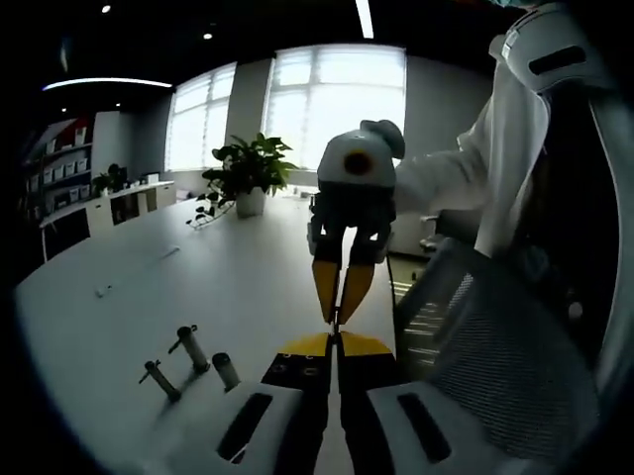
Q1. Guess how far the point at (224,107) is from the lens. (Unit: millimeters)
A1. 2476 mm.

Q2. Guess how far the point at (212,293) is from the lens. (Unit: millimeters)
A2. 345 mm.

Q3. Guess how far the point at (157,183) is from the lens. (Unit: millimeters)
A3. 2416 mm.

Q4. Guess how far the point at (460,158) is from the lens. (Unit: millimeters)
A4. 273 mm.

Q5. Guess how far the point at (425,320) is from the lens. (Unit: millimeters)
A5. 284 mm.

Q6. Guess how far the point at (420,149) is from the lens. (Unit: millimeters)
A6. 2098 mm.

